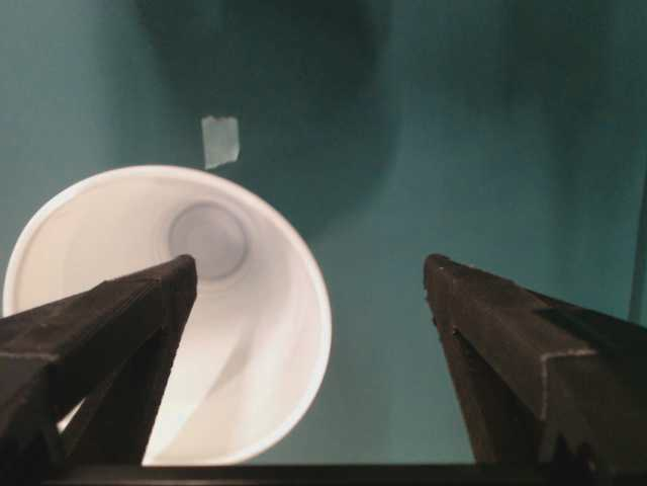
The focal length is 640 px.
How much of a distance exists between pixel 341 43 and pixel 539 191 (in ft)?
0.288

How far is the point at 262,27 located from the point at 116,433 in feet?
0.507

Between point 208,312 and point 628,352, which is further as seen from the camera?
point 208,312

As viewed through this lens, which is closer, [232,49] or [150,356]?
[150,356]

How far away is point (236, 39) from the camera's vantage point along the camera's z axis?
0.208 meters

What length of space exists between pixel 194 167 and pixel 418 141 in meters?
0.078

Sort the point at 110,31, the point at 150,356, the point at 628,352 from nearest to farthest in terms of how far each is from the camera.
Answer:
1. the point at 628,352
2. the point at 150,356
3. the point at 110,31

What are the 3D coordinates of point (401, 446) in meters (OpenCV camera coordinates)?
(0.026, 0.070, 0.255)

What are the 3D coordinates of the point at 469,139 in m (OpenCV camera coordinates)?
(0.047, -0.047, 0.222)

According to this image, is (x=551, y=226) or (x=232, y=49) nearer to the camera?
(x=232, y=49)

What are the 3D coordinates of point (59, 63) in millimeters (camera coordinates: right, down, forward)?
(-92, -70, 208)

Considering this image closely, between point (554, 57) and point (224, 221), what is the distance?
12.5 centimetres

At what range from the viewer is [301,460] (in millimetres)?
254

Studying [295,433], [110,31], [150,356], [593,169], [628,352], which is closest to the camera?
[628,352]

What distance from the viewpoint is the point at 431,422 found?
0.830 ft

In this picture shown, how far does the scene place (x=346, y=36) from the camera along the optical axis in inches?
8.27

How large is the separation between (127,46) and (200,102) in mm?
29

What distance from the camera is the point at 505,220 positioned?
9.08 inches

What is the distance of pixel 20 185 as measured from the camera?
21.8cm

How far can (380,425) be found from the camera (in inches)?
9.92

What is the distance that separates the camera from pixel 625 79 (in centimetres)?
21.8

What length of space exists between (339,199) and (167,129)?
6.4cm

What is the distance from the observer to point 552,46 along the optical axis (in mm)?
214
